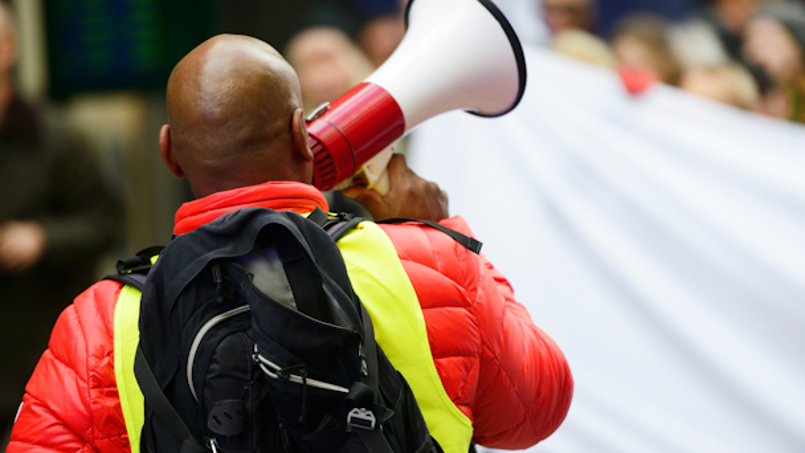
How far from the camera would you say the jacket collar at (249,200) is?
around 58.4 inches
